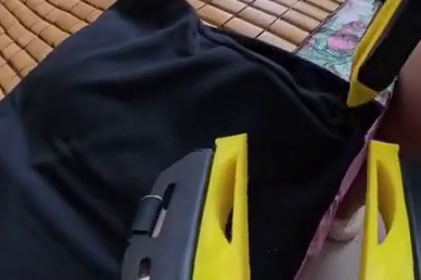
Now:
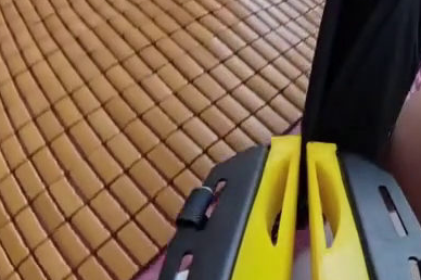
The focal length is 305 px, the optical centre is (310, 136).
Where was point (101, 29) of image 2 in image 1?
[33, 45]
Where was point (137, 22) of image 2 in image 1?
[68, 26]
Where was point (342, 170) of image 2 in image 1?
moved
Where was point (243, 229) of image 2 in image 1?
moved
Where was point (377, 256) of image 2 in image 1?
moved
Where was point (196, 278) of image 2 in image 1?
on the gripper
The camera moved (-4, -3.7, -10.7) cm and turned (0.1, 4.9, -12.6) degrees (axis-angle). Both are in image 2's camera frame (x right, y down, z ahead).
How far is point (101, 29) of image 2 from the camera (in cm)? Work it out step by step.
Match in image 1: (33, 45)
Lens distortion: too large to triangulate
Depth ~ 34.5 cm
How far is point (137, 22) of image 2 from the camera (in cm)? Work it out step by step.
Match in image 1: (68, 26)
Lens distortion: too large to triangulate
Depth ~ 37.0 cm
